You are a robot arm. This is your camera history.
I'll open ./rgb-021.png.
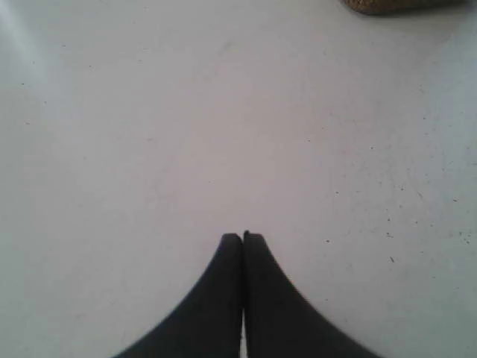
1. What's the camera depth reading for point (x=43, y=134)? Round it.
About 32 cm
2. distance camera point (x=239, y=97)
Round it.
About 34 cm
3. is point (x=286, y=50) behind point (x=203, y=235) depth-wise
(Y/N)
Y
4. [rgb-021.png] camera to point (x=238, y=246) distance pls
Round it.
About 11 cm
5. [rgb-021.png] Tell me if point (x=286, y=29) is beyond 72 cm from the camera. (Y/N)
N
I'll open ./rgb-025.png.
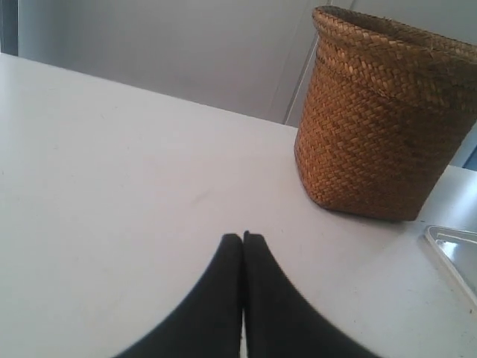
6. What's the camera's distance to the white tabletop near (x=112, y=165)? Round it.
About 45 cm
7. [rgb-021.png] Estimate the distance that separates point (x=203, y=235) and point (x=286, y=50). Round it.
About 24 cm
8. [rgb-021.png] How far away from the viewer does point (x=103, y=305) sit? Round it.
About 22 cm
